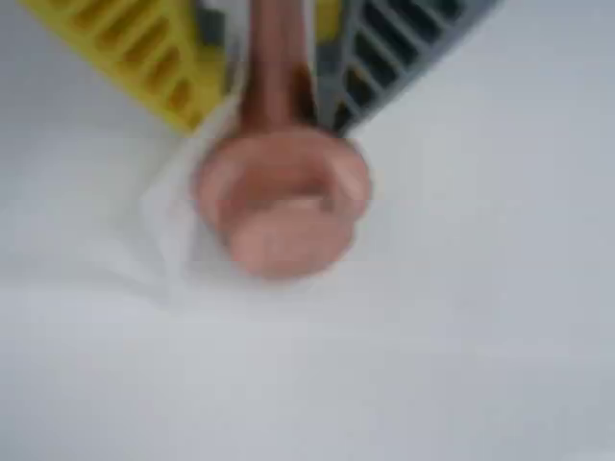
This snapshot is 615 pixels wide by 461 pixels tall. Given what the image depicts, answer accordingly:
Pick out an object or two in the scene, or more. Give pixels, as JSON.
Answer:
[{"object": "copper bolt", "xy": [283, 196]}]

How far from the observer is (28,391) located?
15.8 cm

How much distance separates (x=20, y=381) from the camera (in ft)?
0.513

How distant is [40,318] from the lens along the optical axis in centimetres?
14.6

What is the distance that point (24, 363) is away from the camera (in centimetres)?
15.3

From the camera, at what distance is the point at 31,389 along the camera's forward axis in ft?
0.517

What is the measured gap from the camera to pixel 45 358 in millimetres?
153
